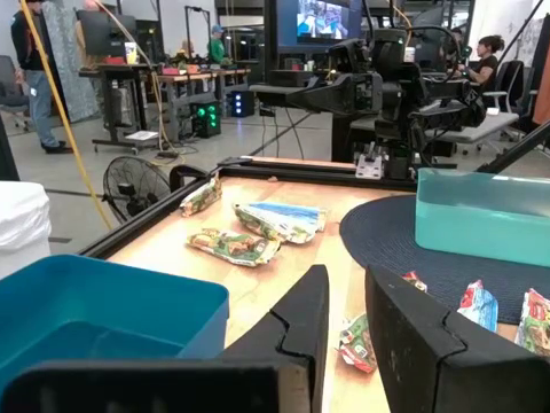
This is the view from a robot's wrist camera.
(1) How far into the scene is point (190,312), counting from the camera?
A) 0.312 meters B) 0.167 meters C) 0.582 meters D) 0.090 meters
Solution: A) 0.312 meters
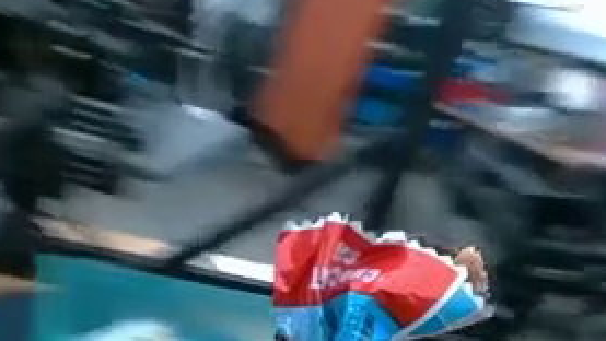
(2) How far into the scene is point (329,38), counting from the camera?
A) 0.594 meters B) 1.073 meters C) 3.500 meters D) 1.938 meters
Solution: C) 3.500 meters
